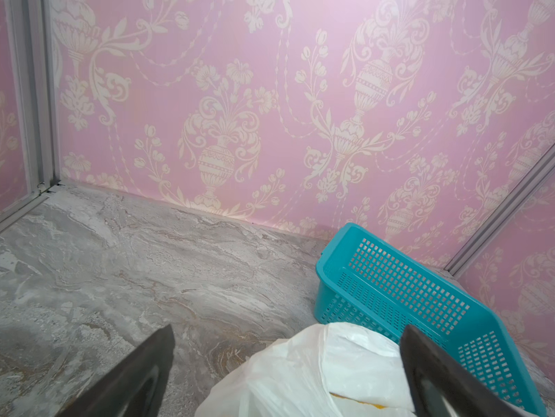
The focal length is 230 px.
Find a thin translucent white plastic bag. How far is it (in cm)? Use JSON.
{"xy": [341, 359], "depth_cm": 21.1}
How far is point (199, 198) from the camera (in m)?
0.58
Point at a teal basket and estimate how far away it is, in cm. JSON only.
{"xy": [378, 291], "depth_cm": 56.4}
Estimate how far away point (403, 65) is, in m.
0.51
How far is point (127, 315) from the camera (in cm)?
31.9
